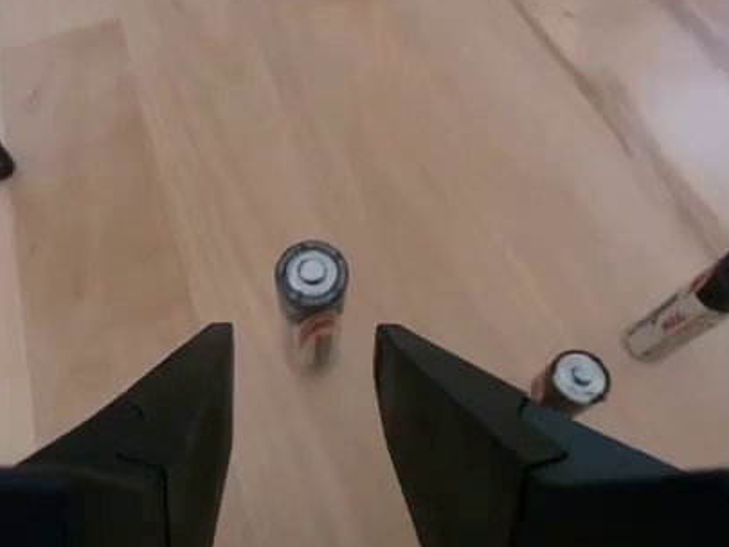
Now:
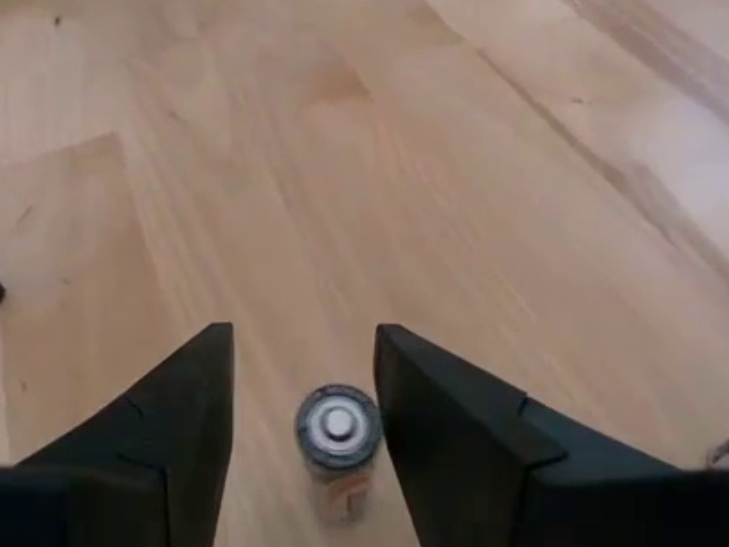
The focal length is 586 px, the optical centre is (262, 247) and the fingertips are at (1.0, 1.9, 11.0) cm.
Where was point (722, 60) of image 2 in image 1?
out of view
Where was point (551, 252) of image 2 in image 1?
[521, 157]
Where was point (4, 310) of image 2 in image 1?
[15, 182]
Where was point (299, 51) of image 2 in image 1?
out of view
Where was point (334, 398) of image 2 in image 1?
[310, 251]
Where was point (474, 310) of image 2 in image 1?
[445, 205]
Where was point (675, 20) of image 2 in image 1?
out of view
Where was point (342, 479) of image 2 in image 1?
[313, 319]
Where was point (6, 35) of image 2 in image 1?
out of view
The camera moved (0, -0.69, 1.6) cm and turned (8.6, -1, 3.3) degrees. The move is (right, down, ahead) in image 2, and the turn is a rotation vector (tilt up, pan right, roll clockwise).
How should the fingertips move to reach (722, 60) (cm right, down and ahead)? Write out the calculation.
Same point in image 1: out of view, so can't triangulate
Estimated depth ~ 20.2 cm
Right of the camera ~ 16.1 cm
Down from the camera ~ -6.6 cm
Offset = (right, down, depth) - fingertips = (16.1, -6.6, 20.2) - (1.0, 1.9, 11.0) = (15.1, -8.5, 9.2) cm
Would closing now pinch that exact spot? no
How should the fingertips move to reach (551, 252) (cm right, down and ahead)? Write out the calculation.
Same point in image 1: (521, 157)
Lens distortion: small, but the parallax is too slight for a reliable depth
Estimated depth ~ 16.3 cm
Right of the camera = (x - centre x) * depth / focal length = (551 - 262) * 16.3 / 586 = 8.0 cm
Down from the camera = (y - centre y) * depth / focal length = (252 - 247) * 16.3 / 586 = 0.1 cm
Offset = (right, down, depth) - fingertips = (8.0, 0.1, 16.3) - (1.0, 1.9, 11.0) = (7.0, -1.8, 5.3) cm
Would closing now pinch that exact spot? no
